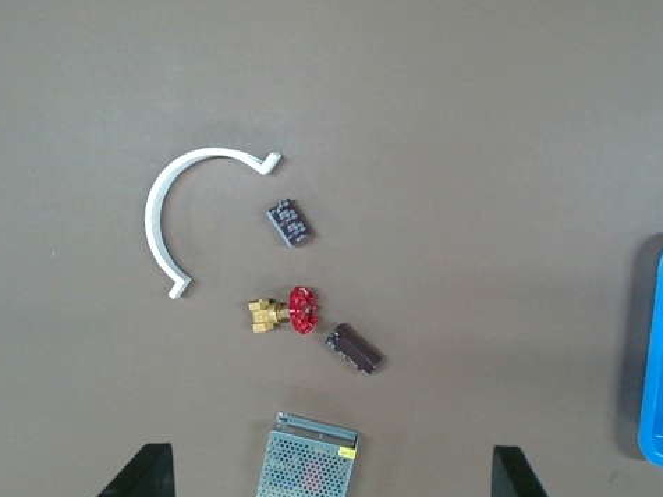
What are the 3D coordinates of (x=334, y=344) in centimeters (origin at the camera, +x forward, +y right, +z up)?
(59.8, 0.5, -10.7)

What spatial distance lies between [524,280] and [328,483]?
0.318 m

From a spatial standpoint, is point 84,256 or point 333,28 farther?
point 84,256

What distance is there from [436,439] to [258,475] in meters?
0.218

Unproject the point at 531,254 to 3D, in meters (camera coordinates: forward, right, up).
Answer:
(0.591, 0.224, -0.006)

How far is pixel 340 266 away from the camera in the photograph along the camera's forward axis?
0.614m

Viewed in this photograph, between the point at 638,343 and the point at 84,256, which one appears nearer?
the point at 638,343

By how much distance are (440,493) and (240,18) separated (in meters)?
0.588

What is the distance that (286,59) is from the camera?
0.602 meters

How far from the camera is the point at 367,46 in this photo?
1.942 ft

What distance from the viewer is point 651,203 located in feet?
1.884

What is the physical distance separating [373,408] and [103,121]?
1.471 ft

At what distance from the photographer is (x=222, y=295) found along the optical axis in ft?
2.066

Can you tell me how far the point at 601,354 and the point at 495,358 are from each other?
12.1 cm

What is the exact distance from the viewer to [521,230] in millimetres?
591

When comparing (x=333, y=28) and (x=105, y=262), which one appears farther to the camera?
(x=105, y=262)

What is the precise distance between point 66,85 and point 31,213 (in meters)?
0.151

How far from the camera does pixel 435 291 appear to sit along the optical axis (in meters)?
0.605

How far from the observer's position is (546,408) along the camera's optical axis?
602 mm

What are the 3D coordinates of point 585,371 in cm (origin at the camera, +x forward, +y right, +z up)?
(59.5, 29.2, -14.1)

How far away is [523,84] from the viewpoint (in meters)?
0.579
